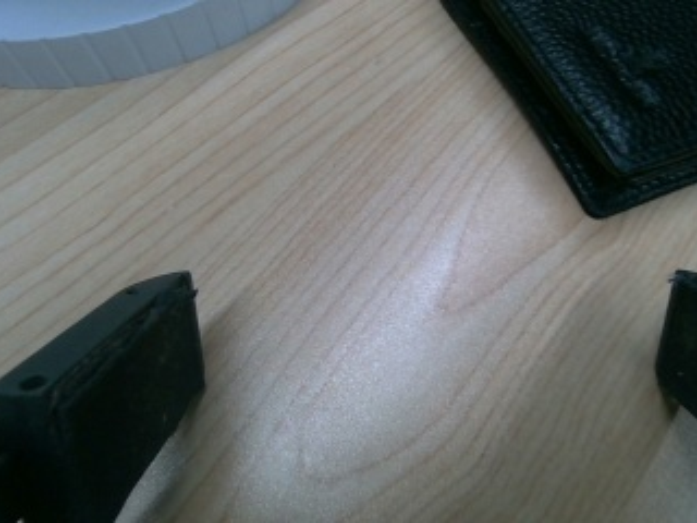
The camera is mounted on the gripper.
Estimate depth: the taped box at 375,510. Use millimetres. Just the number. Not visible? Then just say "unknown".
unknown
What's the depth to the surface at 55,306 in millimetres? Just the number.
106
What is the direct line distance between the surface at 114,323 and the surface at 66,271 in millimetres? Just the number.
54
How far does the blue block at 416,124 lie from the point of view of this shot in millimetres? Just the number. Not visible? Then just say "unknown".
unknown
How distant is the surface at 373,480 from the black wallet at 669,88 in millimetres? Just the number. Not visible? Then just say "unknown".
108
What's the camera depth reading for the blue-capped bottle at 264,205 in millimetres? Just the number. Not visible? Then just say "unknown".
unknown
